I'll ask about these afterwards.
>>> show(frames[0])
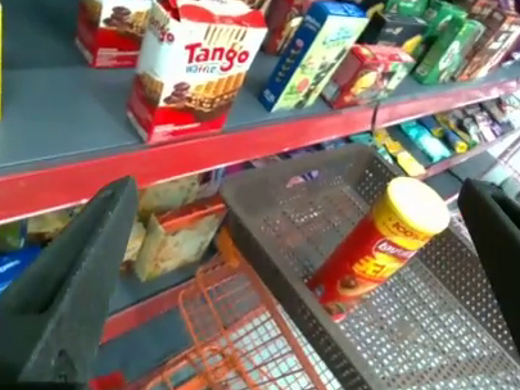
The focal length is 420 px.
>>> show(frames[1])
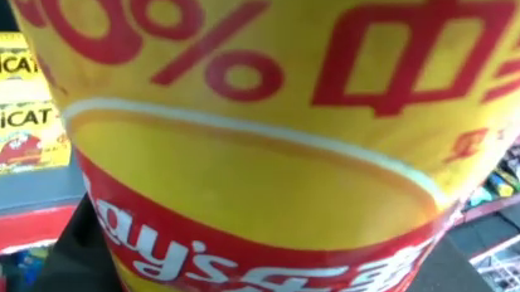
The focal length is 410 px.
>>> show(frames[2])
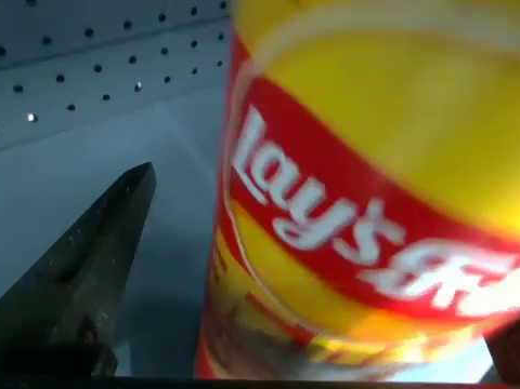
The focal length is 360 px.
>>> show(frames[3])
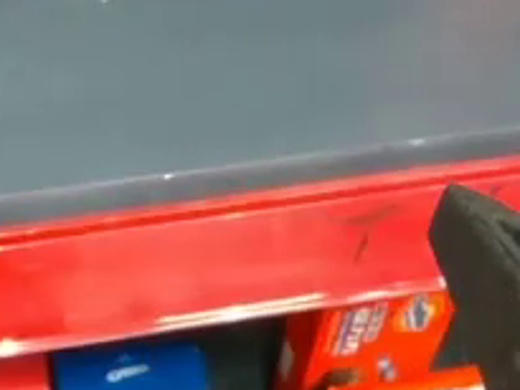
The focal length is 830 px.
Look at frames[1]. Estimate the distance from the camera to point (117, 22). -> Looking through the camera, point (117, 22) is about 1.5 inches away.
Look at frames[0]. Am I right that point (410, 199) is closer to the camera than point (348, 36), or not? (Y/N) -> Y
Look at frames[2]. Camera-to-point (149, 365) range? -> The camera depth at point (149, 365) is 6.7 inches.
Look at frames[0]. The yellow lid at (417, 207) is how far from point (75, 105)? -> The actual distance between point (75, 105) and the yellow lid at (417, 207) is close to 13.6 inches.
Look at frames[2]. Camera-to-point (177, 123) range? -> The distance from the camera to point (177, 123) is 10.2 inches.
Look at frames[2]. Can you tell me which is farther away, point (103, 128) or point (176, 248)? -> From the camera's viewpoint, the farther of point (103, 128) and point (176, 248) is point (103, 128).
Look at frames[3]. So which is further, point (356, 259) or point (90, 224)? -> Of point (356, 259) and point (90, 224), the one sitting further away is point (356, 259).
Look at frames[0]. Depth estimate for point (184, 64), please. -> Measured from the camera, point (184, 64) is 14.7 inches away.
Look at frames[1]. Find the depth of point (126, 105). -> Measured from the camera, point (126, 105) is 1.8 inches away.
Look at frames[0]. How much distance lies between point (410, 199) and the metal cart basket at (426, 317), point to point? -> The distance from point (410, 199) to the metal cart basket at (426, 317) is 11.2 inches.
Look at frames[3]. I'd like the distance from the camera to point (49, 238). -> The depth of point (49, 238) is 8.6 inches.
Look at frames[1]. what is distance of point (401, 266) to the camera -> Point (401, 266) is at a depth of 2.6 inches.
